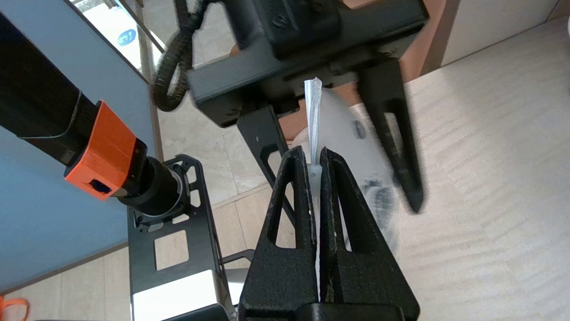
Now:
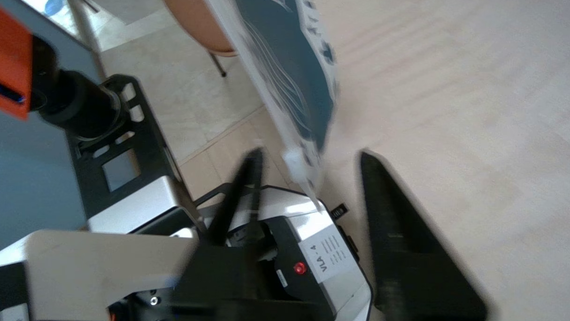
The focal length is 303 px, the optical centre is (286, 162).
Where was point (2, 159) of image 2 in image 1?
[57, 188]
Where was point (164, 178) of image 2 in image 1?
[210, 273]
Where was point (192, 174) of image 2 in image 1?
[218, 223]
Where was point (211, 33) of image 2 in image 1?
hidden
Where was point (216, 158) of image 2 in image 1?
[243, 212]
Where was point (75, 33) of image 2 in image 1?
[140, 66]
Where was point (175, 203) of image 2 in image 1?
[217, 300]
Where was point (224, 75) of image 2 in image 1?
hidden
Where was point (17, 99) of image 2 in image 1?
[105, 191]
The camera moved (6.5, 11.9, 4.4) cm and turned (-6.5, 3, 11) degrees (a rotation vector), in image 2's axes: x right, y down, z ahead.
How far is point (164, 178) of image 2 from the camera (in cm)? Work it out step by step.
In image 1: (210, 273)
Lens distortion: small
Corrected for the turn = (210, 273) rotated by (6.5, -3, -11) degrees = (215, 250)
Disparity in y = 250 - 178 = 72 px
Pixels from centre = 250 - 162 = 88 px
Depth = (focal length * move down - pixels from centre * move ahead) / disparity = (303 * 11.9 - 88 * 4.4) / 72 = (3605.7 - 387.2) / 72 = 3218.5 / 72 = 44.7 cm
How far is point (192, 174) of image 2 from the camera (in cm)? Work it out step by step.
In image 1: (218, 223)
Lens distortion: small
Corrected for the turn = (218, 223) rotated by (6.5, -3, -11) degrees = (212, 202)
Disparity in y = 202 - 174 = 28 px
Pixels from centre = 202 - 162 = 40 px
Depth = (focal length * move down - pixels from centre * move ahead) / disparity = (303 * 11.9 - 40 * 4.4) / 28 = (3605.7 - 176) / 28 = 3429.7 / 28 = 122.5 cm
